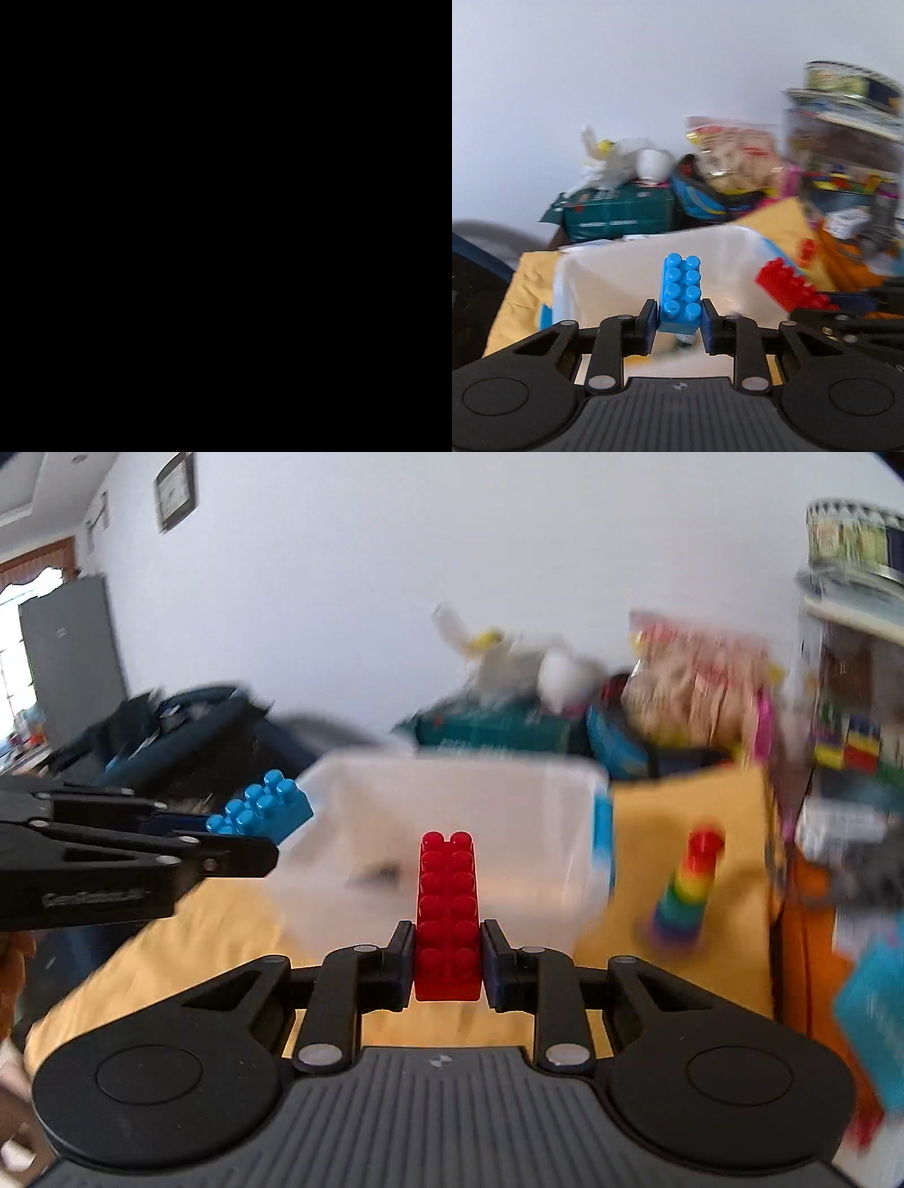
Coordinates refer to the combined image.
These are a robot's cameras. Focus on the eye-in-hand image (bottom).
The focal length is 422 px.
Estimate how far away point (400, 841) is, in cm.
42.5
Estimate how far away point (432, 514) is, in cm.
61.1
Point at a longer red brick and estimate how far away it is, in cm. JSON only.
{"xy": [448, 918], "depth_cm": 12.8}
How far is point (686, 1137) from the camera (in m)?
0.036
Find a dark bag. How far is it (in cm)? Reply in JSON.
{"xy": [187, 729], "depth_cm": 57.0}
